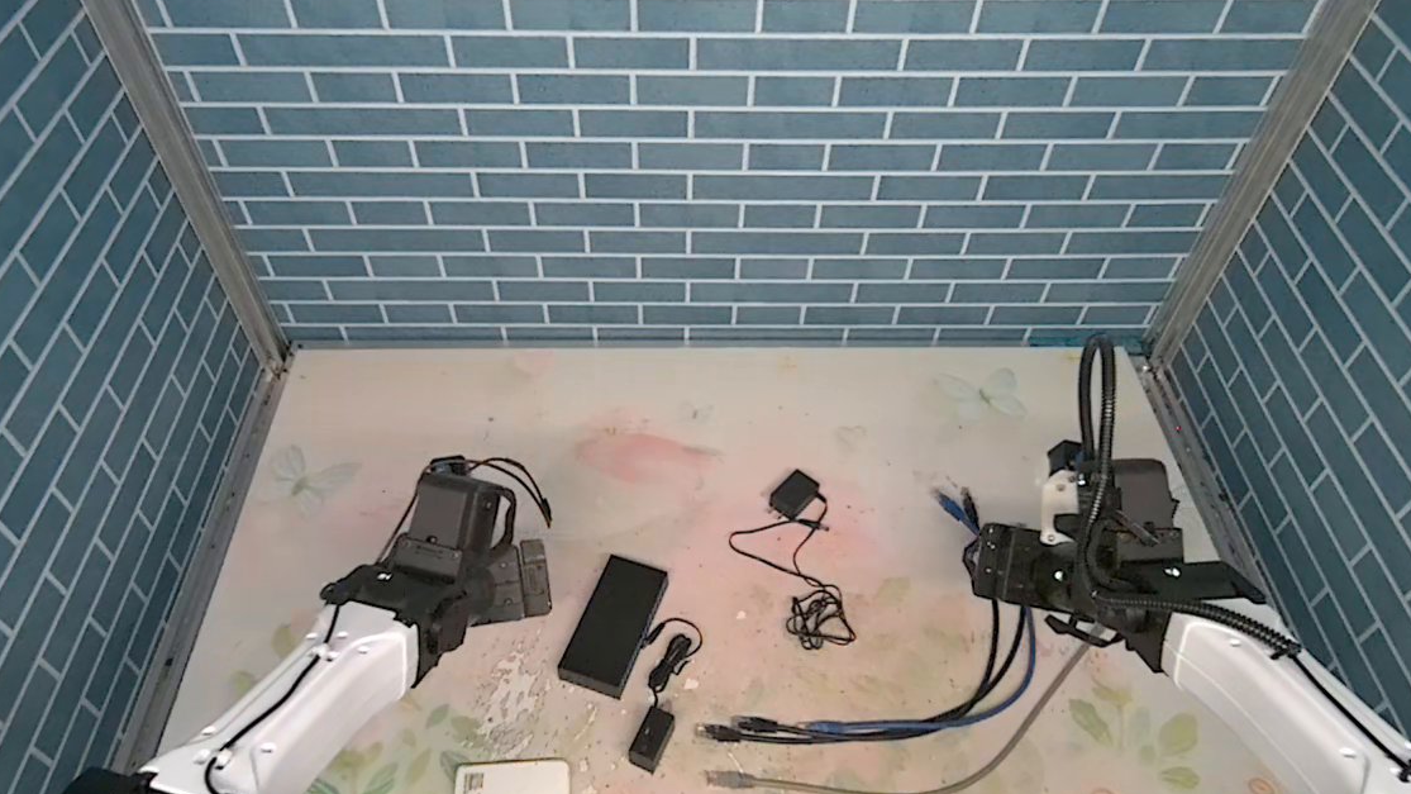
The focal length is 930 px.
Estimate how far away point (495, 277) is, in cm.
120.3
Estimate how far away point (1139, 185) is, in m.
1.097
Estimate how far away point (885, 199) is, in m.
1.102
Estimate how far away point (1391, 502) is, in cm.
87.7
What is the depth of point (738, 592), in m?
1.006
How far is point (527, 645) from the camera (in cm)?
96.8
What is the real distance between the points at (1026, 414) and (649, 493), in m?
0.491
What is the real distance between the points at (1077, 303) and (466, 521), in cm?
90.2
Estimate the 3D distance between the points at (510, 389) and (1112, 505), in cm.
76.1
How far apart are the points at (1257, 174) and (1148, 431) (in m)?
0.323
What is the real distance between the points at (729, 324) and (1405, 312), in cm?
72.6
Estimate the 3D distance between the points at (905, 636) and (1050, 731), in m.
0.163
